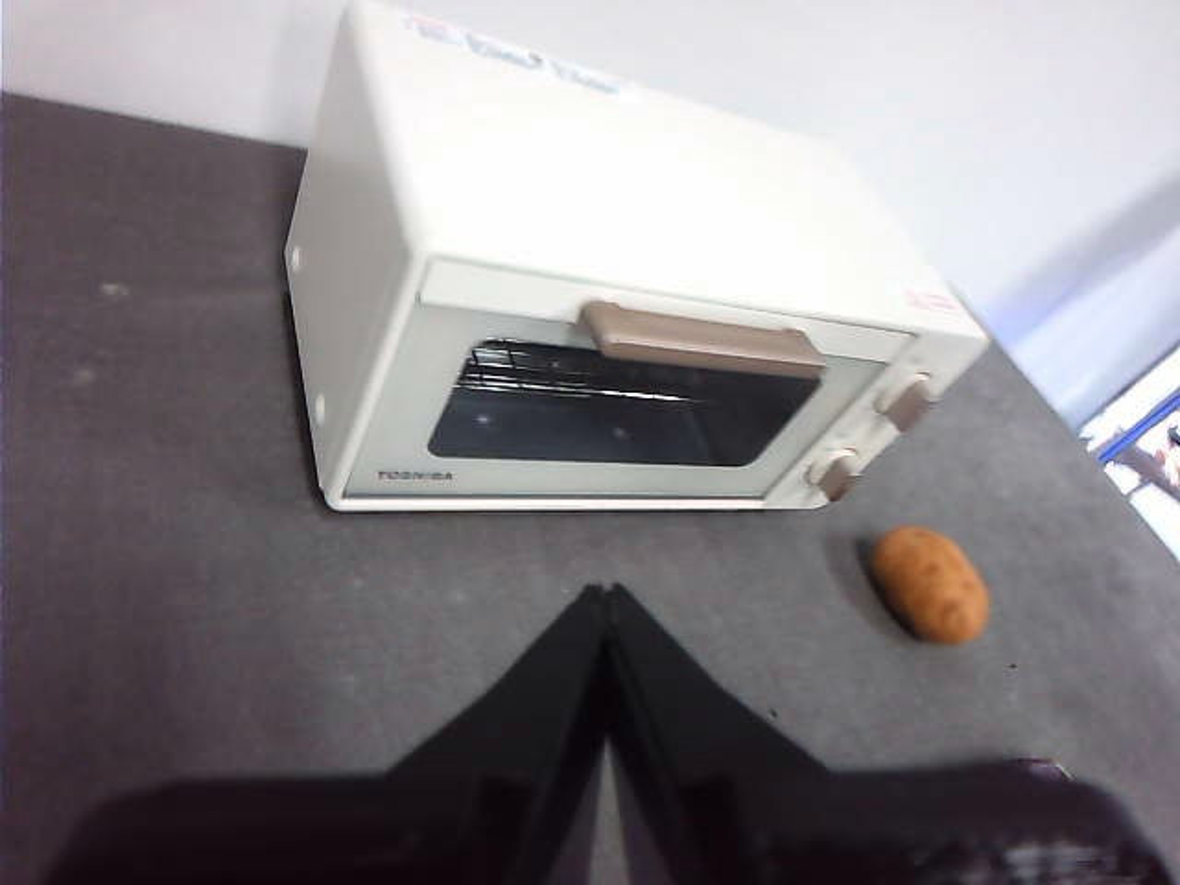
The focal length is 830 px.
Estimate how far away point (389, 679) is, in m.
0.420
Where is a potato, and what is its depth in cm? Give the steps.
Position in the image: (932, 583)
Endpoints: (897, 528), (962, 642)
Apparent span = √((962 - 897)² + (642 - 528)²) = 131 px
Actual span ≈ 8.9 cm
Depth = focal length × actual span / apparent span = 830 × 8.9 / 131 = 56.4 cm
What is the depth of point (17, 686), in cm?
34.9
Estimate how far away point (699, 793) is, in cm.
6.4
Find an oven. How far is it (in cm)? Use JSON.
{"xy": [609, 314], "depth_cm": 36.8}
